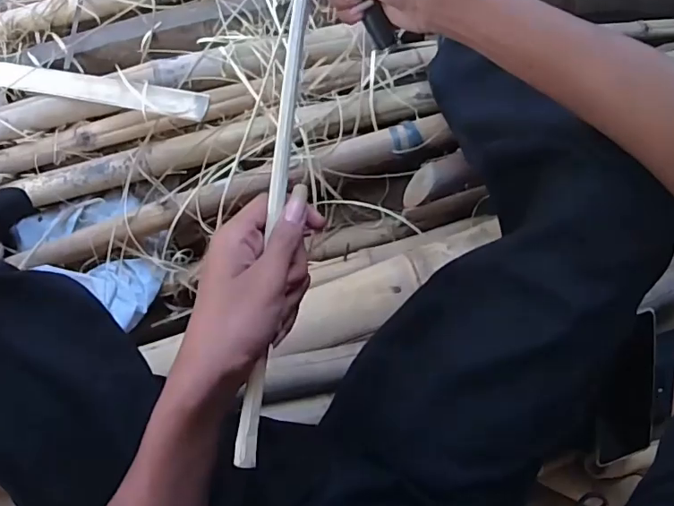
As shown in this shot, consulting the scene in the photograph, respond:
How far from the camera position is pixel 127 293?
0.697 metres

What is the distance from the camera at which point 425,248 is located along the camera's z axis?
2.014ft

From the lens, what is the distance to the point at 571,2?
795 mm

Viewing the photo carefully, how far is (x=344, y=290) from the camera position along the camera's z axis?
56.4 centimetres

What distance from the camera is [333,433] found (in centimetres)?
45.4

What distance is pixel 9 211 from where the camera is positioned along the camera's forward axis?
1.881 feet

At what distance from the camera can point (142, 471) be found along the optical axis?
1.075ft

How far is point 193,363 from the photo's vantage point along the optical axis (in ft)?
1.040

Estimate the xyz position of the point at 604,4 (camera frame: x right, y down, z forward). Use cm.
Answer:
(48.4, -40.0, 79.7)

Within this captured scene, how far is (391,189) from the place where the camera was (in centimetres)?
78.4
